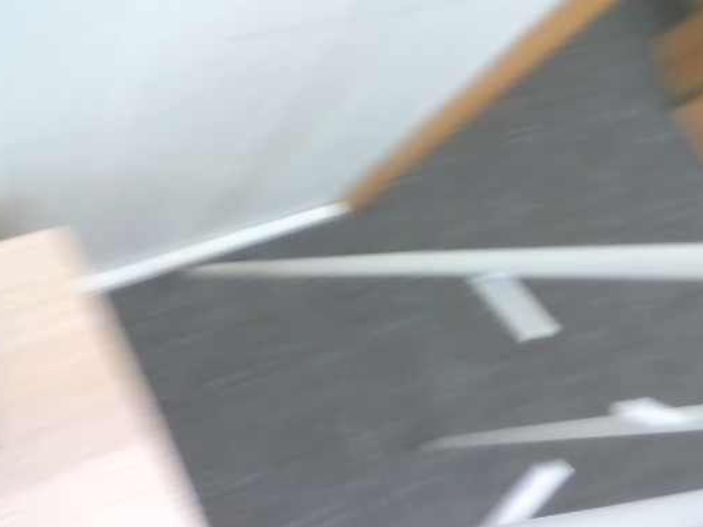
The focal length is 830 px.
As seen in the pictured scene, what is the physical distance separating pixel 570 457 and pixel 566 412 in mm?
87

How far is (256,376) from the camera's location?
1380 mm

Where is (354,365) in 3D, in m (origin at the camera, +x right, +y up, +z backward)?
(0.005, -0.177, -1.448)

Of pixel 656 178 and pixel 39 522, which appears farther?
pixel 656 178

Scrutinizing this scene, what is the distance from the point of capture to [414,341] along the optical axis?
1.500 m

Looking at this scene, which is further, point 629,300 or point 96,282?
point 629,300

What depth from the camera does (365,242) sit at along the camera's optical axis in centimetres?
150.5

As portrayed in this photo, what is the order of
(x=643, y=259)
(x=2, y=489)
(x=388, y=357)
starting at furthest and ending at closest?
(x=388, y=357) → (x=2, y=489) → (x=643, y=259)

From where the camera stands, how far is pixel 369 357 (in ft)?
4.792

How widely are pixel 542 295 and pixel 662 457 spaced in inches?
15.48

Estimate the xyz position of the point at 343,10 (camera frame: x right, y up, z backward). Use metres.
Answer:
(-0.007, 0.218, -0.718)

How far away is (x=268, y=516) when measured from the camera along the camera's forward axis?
4.392 ft

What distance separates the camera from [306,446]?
1.385 m

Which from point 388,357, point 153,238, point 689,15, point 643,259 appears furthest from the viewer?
point 689,15

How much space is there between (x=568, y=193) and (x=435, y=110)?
718mm

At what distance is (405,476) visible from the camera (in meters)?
1.436

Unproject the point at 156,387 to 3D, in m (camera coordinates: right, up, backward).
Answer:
(-0.303, -0.193, -1.315)

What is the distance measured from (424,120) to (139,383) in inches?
23.53

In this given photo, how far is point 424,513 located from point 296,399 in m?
0.298

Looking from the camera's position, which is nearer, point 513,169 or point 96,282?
point 96,282

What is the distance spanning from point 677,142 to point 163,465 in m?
1.585

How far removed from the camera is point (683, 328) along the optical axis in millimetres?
1740

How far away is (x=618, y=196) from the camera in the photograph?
1.767 metres
